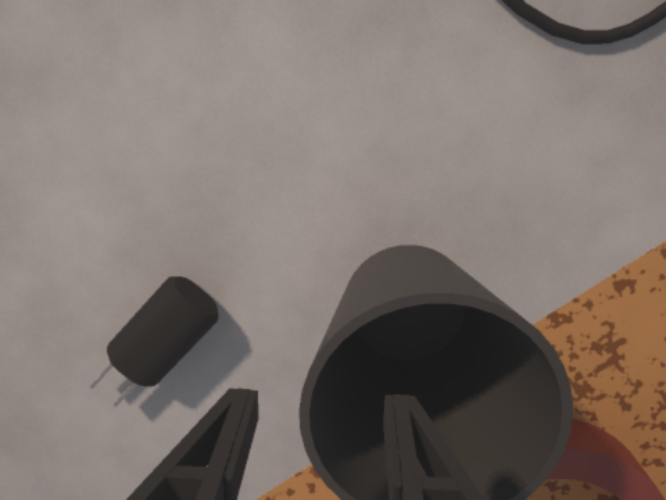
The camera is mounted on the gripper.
deeper object, the spot at pixel (49, 381) vs the spot at pixel (29, 96) ... The spot at pixel (49, 381)
deeper object, the spot at pixel (450, 442) vs the spot at pixel (618, 300) ... The spot at pixel (618, 300)
the cup at (441, 364) depth from viewpoint ... 23.5 cm
lens-to-charger at (161, 334) distance ... 22.5 cm
the spot at pixel (254, 382) range from camera ... 25.5 cm
point-to-point distance the charger at (161, 334)–the cup at (441, 364) ... 11.5 cm
the spot at pixel (466, 397) z-depth ... 21.1 cm
the spot at pixel (608, 304) z-depth ... 23.8 cm
